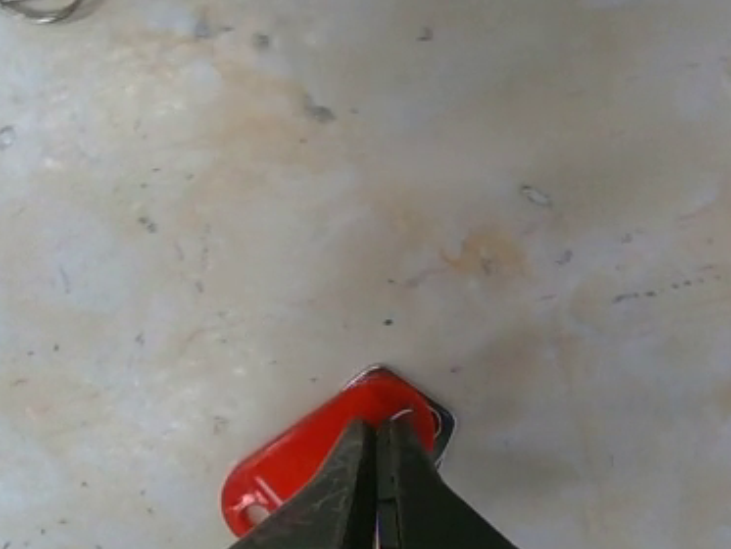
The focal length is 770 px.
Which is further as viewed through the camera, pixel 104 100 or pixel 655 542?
pixel 655 542

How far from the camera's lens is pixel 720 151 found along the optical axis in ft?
0.460

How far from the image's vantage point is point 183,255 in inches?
5.74

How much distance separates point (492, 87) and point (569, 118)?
1.5 cm

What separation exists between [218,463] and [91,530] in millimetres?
32

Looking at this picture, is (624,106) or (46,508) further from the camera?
(46,508)

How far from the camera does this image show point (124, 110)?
5.49 inches

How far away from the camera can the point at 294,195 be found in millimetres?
143

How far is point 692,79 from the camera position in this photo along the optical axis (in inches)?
5.40

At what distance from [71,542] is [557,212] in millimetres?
121

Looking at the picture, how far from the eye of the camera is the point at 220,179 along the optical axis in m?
0.142

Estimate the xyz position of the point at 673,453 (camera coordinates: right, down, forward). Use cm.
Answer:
(6.5, 3.8, 15.6)

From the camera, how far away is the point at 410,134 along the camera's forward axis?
14.0 centimetres

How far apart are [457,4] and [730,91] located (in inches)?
2.03

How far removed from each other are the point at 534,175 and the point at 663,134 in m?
0.025

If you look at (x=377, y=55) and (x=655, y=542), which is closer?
(x=377, y=55)

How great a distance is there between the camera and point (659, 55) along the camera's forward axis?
0.447 feet

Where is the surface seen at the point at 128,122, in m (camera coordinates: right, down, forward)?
(-0.042, -0.027, 0.140)

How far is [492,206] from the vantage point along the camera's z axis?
0.143 metres

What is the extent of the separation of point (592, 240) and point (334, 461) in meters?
0.066

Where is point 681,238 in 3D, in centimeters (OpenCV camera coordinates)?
(6.0, -0.7, 14.4)
